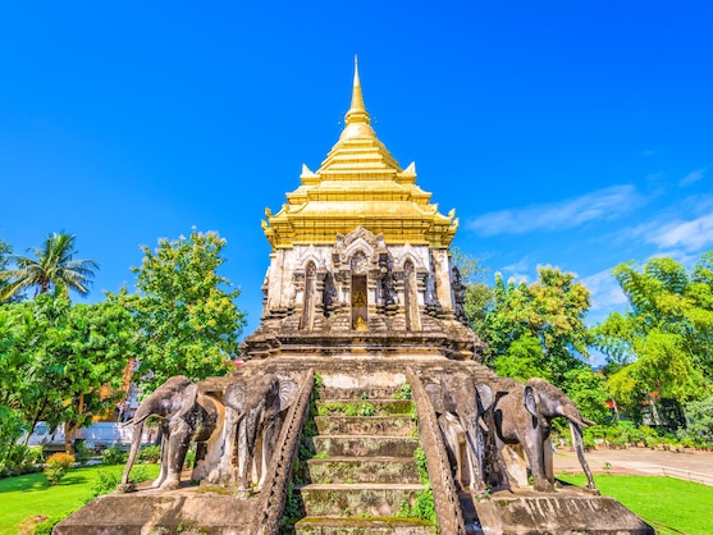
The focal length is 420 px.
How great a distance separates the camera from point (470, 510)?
17.1 feet

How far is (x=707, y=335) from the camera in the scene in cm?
2704

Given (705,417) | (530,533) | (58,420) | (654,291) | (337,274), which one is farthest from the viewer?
(654,291)

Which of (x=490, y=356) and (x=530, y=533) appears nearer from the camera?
(x=530, y=533)

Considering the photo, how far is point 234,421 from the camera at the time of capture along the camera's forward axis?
5.81 m

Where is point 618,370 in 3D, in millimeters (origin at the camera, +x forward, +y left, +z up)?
(29624, -18752, -7354)

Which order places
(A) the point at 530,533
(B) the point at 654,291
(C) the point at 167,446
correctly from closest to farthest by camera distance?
1. (A) the point at 530,533
2. (C) the point at 167,446
3. (B) the point at 654,291

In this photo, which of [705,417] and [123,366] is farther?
[705,417]

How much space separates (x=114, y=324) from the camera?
62.6 ft

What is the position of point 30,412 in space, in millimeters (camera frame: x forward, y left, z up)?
(18215, 14294, -6360)

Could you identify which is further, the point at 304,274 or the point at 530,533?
the point at 304,274

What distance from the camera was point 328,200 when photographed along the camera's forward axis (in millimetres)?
15056

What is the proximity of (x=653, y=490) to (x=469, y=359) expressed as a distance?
7.07m

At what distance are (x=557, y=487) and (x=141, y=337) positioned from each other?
19704 millimetres

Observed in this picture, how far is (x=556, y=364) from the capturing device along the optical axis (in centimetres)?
2562

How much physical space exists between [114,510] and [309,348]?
5.60 metres

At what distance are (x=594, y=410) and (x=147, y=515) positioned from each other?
85.6ft

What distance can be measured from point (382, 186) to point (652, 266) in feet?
83.8

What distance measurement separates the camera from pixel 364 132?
62.7 feet

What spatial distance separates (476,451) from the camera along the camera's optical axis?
5.54m

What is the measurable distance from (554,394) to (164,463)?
593 cm

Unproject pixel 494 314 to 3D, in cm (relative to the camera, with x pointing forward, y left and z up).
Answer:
(2778, -926, -312)

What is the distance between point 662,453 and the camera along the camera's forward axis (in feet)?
78.3
